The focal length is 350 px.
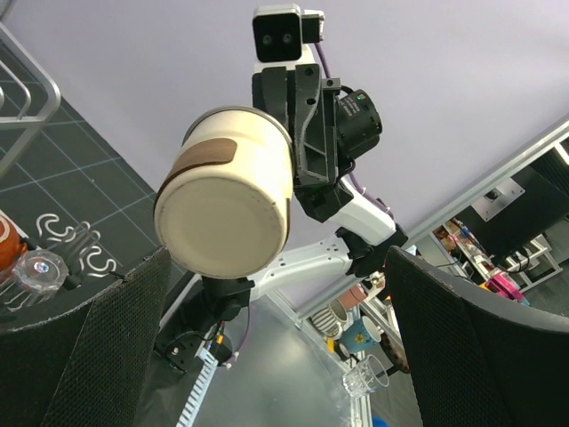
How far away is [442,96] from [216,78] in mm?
480

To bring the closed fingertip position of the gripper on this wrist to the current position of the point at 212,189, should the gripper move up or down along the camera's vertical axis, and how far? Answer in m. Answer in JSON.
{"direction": "up", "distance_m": 0.030}

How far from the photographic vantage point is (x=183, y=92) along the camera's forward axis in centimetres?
77.2

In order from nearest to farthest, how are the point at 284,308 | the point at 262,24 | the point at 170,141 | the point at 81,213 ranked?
the point at 262,24, the point at 81,213, the point at 170,141, the point at 284,308

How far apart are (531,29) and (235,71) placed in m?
0.587

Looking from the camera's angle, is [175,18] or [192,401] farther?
[175,18]

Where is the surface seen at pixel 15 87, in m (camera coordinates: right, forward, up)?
(-0.520, 0.666, 0.246)

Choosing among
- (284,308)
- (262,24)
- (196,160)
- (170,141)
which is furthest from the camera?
(284,308)

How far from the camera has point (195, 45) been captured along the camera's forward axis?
738mm

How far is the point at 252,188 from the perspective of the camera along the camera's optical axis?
154 mm

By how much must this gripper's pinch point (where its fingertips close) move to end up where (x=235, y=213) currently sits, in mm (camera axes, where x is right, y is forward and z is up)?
(-20, 12, 19)

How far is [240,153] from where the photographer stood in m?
0.169

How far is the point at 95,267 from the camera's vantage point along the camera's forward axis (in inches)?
17.99

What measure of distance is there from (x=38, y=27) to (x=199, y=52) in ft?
1.204

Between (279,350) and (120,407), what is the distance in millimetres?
722

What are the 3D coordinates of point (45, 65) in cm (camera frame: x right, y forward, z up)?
(-54.7, 78.7, 34.2)

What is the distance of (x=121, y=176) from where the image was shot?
2.442 feet

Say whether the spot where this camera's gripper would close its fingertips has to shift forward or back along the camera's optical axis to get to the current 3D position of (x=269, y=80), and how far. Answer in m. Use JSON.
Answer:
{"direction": "forward", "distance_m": 0.140}

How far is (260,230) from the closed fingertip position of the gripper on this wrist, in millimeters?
21

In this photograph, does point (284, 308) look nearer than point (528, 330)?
No

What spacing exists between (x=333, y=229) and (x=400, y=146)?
0.809ft

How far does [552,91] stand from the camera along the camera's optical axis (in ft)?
2.278

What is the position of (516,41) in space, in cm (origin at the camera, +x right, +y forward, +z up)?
(45.0, 67.3, 33.9)

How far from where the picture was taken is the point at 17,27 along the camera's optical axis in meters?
0.767

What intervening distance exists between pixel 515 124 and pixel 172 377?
81.1cm

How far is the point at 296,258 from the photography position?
605 millimetres

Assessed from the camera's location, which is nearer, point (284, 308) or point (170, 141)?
point (170, 141)
